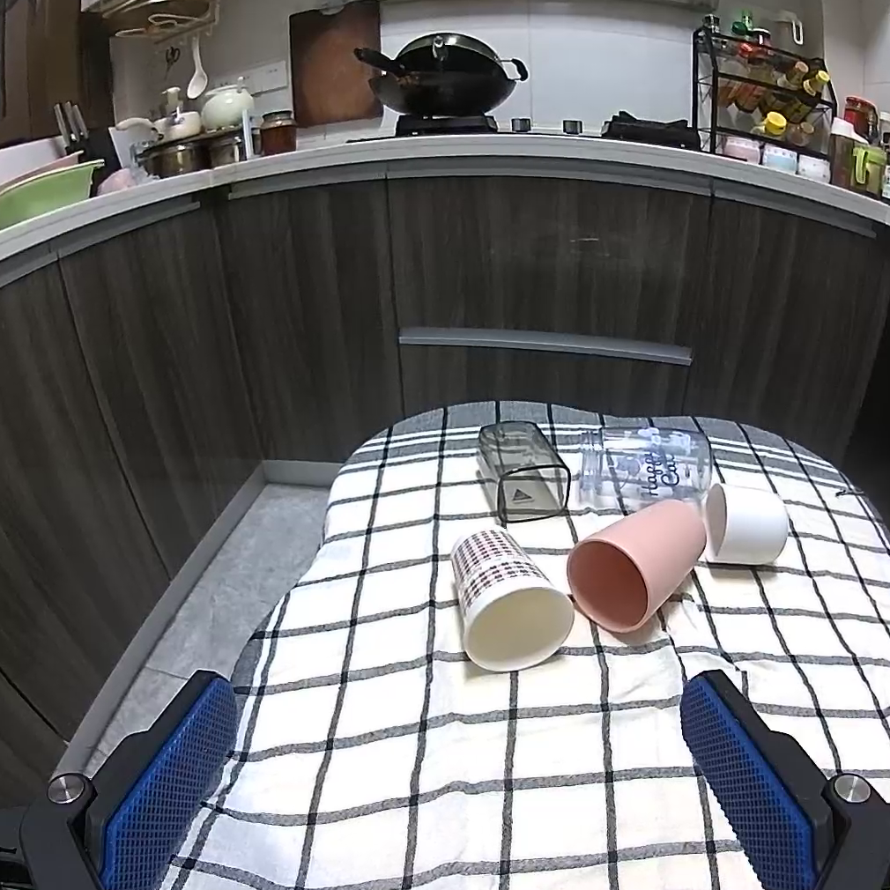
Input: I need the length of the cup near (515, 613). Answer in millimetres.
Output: 97 mm
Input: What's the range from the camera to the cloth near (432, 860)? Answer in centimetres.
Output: 25.5 cm
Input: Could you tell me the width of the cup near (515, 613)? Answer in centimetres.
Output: 6.4 cm
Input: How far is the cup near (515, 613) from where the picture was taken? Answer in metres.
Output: 0.337 m
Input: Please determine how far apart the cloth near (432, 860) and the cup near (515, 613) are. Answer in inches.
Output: 6.3 in
